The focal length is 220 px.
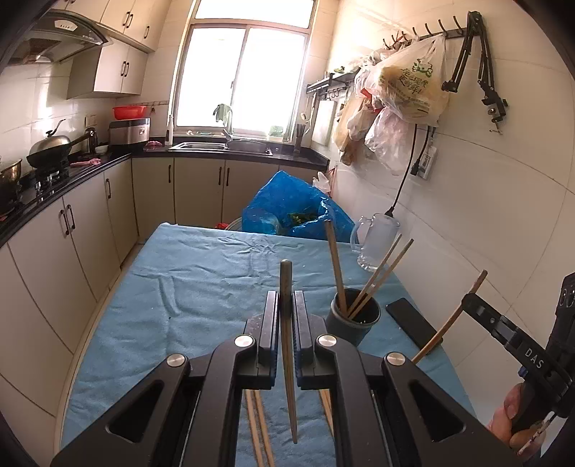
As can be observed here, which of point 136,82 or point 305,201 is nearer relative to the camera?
point 305,201

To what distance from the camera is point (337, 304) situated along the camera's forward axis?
0.337m

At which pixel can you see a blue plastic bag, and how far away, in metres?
(291, 212), 0.932 metres

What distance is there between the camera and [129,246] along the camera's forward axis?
1.408 m

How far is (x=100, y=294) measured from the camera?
38.17 inches

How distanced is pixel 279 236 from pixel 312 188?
0.349 m

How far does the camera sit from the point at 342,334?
31.2 centimetres

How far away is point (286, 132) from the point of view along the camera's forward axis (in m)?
1.901

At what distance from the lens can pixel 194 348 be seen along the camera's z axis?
0.301 metres

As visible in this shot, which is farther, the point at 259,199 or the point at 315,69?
the point at 315,69

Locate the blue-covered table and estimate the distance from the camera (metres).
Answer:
(201, 287), 0.422 metres

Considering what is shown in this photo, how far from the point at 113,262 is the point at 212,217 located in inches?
32.18

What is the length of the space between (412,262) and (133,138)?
1.737 meters

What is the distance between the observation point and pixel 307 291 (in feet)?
1.570

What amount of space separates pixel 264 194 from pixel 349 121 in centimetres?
54.6

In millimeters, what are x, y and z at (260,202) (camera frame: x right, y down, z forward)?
(-95, -145, 829)

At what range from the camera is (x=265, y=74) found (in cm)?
159.2

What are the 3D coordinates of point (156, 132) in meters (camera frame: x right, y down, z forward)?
(-1.184, -0.990, 1.594)

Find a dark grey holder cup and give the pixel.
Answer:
(352,320)

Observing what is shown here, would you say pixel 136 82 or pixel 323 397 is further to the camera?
pixel 136 82
